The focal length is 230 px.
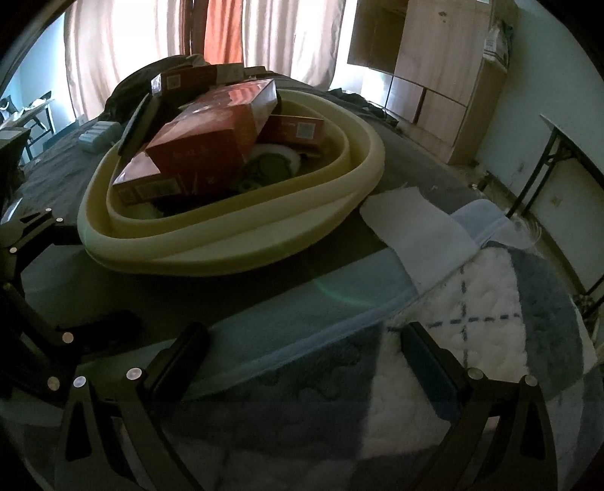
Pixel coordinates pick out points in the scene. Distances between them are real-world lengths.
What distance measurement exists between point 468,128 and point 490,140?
322mm

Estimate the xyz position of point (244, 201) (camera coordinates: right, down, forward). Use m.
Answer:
(-0.030, -0.031, 0.122)

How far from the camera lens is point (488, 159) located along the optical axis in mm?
1316

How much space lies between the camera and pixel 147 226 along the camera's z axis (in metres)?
0.118

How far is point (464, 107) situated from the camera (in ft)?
3.394

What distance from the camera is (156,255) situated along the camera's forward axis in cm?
10.0

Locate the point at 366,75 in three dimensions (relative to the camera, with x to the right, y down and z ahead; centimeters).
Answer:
(59.7, -170.0, 165.7)

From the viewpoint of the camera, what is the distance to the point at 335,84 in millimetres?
1807

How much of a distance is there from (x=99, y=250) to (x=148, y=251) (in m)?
0.038

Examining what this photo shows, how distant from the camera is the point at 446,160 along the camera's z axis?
1.353 metres

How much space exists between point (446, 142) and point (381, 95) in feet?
2.489

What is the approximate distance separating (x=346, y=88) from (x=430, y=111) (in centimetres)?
94.5

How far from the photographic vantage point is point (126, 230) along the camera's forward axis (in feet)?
0.399

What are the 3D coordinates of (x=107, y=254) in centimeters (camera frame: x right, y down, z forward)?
(-10.4, -0.3, 9.7)

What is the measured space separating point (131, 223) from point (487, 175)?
2033 mm

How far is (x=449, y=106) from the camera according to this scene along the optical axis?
44.68 inches

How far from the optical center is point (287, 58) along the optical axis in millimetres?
1483
